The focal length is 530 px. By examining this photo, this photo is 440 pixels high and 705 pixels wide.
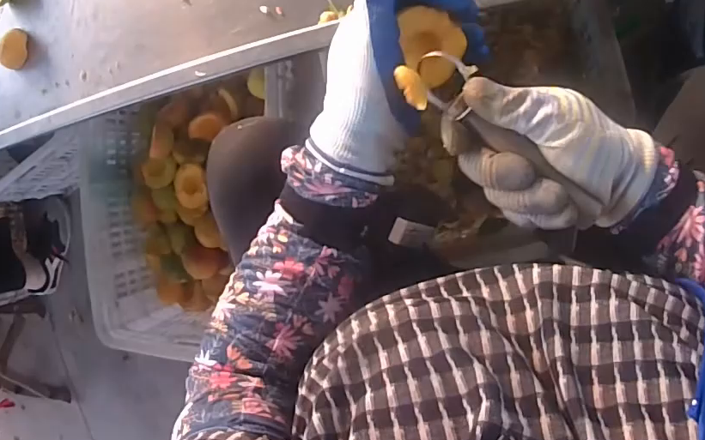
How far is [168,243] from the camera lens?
2.854 ft

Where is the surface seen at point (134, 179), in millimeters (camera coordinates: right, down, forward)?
(-390, -63, 884)

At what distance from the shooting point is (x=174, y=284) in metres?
0.877

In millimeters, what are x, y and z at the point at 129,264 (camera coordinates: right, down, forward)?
(-392, 87, 872)

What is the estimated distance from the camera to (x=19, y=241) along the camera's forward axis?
3.661 ft

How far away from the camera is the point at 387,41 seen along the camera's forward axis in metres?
0.314

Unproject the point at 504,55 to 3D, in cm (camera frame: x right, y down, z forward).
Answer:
(21.5, -23.0, 69.6)

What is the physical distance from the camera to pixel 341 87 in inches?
12.91

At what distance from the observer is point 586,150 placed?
0.282 metres

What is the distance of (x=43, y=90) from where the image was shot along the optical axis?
2.016 feet

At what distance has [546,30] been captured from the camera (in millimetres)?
684

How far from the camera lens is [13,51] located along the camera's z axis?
0.606 metres
